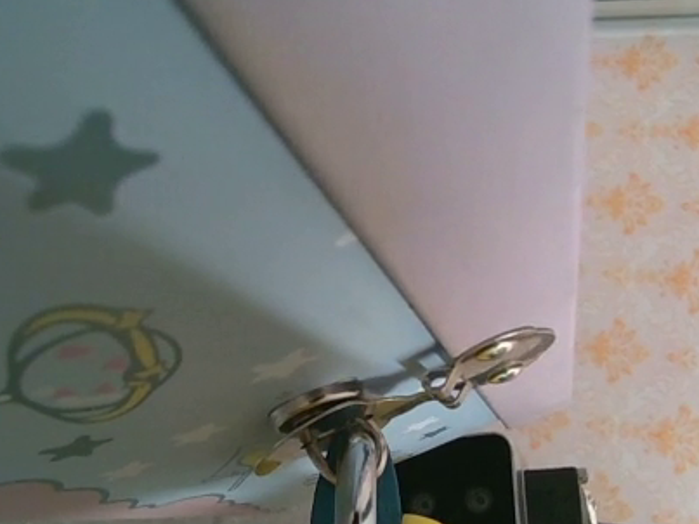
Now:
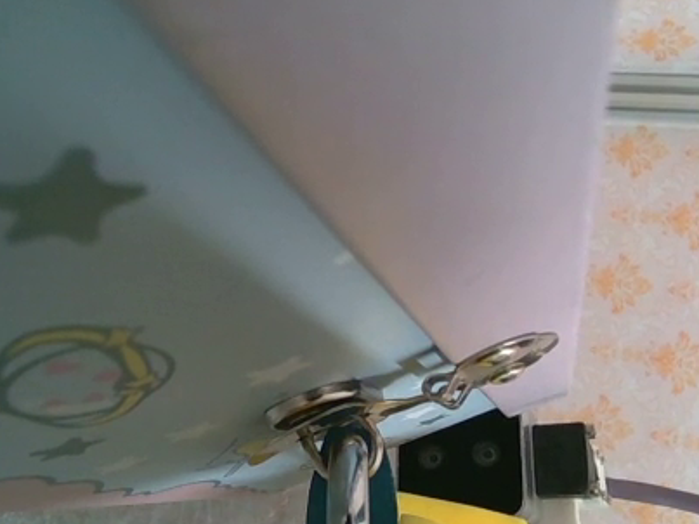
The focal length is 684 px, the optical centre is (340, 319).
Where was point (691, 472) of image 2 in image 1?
out of view
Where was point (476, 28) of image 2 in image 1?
out of view
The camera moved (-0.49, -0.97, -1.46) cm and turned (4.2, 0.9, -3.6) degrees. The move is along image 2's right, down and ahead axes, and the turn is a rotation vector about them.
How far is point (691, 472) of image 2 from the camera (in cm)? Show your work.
Match in image 1: out of view, so can't triangulate
Depth by eye ≈ 61.0 cm
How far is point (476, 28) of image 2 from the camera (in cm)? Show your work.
Match in image 1: out of view, so can't triangulate
Depth by eye ≈ 5.0 cm
